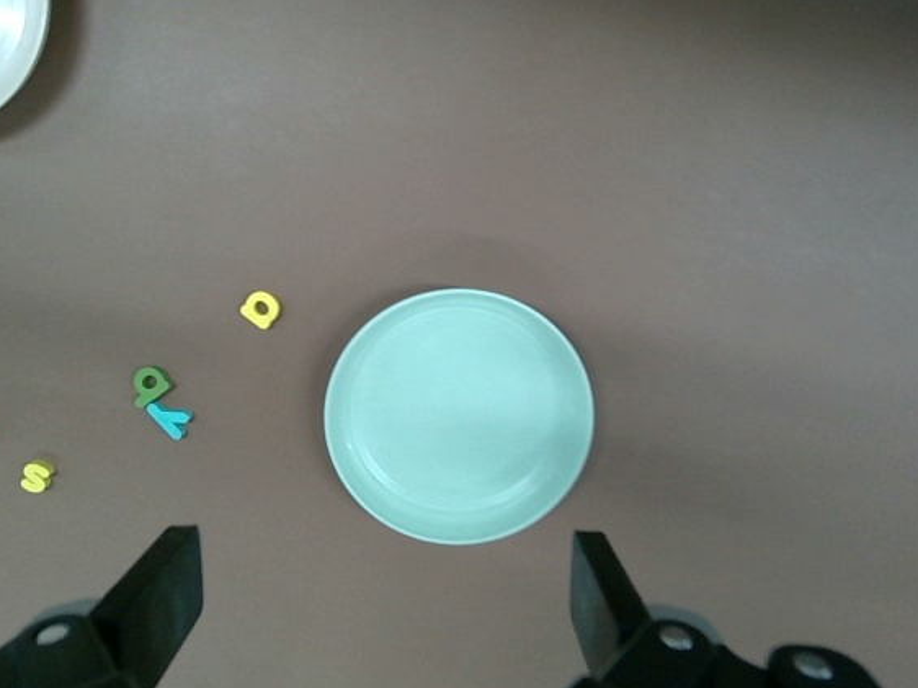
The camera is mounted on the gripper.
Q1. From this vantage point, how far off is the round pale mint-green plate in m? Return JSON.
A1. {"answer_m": 0.488}

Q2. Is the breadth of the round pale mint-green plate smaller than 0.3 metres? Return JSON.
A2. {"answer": true}

